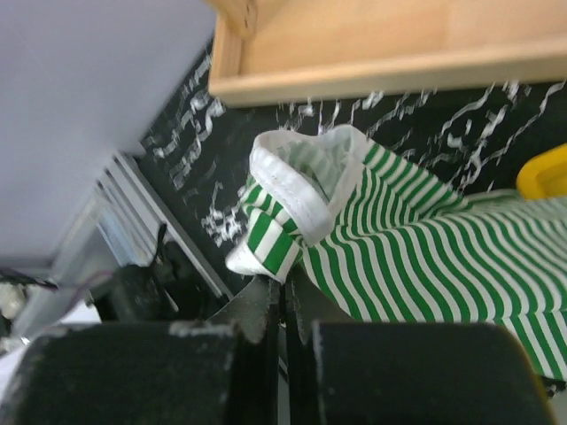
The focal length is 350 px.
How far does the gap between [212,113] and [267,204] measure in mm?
453

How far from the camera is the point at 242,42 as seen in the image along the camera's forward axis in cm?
50.5

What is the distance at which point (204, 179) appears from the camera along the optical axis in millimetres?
531

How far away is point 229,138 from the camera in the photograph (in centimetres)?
51.7

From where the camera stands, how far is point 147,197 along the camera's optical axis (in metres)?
0.584

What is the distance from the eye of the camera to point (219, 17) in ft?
1.542

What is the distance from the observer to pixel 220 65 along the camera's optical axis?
18.68 inches

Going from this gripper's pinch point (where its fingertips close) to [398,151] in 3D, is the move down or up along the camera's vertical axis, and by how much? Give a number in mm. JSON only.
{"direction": "up", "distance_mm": 94}

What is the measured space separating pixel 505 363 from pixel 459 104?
1.339 feet

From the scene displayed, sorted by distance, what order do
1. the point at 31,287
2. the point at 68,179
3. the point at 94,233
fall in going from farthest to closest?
the point at 31,287, the point at 94,233, the point at 68,179

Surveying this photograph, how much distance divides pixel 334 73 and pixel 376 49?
0.240 feet

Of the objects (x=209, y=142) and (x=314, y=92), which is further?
(x=209, y=142)

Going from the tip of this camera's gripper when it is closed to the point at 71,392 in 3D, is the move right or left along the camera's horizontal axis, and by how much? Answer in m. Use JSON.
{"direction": "left", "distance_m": 0.017}

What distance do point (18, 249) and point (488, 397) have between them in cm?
79.7

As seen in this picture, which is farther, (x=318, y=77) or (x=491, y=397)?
(x=318, y=77)

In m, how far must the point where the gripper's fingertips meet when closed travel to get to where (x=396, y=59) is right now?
0.303

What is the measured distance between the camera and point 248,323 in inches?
3.06

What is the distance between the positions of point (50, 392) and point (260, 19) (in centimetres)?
56.2

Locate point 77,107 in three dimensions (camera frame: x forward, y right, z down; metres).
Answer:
(0.518, -0.316, -0.164)

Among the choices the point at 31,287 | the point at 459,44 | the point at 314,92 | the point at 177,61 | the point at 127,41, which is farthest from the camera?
the point at 31,287

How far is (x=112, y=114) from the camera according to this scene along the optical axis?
561 millimetres

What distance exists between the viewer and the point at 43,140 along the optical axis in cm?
52.2

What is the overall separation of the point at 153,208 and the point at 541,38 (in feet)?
1.814

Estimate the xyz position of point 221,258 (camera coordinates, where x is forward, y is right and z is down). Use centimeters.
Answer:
(50.4, -9.4, 6.1)

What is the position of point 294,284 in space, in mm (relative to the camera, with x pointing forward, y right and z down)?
(107, 2, 21)

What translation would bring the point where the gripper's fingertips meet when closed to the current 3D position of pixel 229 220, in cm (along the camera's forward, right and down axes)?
(35.4, -8.1, -1.4)

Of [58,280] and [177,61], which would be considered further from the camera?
[58,280]
